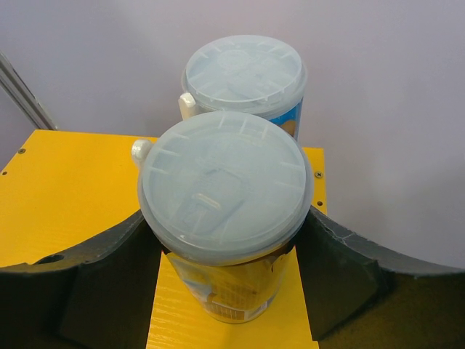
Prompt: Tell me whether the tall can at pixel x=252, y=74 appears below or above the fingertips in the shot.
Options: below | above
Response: above

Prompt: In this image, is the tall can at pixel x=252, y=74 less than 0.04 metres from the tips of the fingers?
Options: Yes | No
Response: No

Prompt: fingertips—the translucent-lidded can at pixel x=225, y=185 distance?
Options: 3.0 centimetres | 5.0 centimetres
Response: 5.0 centimetres

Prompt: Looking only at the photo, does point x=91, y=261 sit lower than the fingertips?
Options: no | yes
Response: yes

